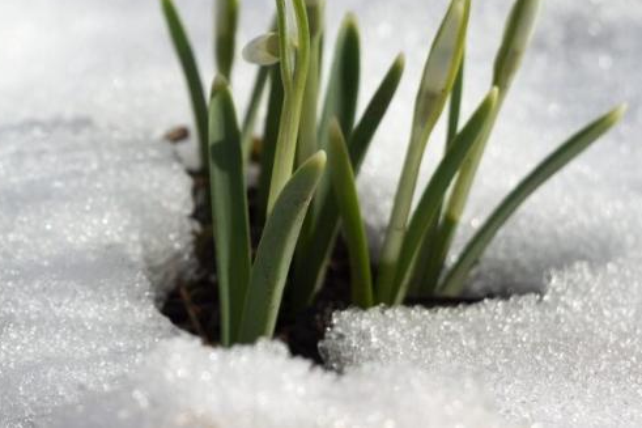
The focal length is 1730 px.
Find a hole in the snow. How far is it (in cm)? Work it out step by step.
Position in the image: (292, 321)
Edges: (195, 261), (496, 297)
Apparent span = sqrt((496 - 195)**2 + (297 - 261)**2) = 303 px
Actual span ~ 5.9 cm
Distance from the camera = focal length * actual span / apparent span = 1730 * 5.9 / 303 = 33.7 cm
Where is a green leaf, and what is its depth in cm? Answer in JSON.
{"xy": [501, 80], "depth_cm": 30.9}
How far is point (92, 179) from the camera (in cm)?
34.6
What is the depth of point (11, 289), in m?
0.316
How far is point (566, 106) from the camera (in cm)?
40.6
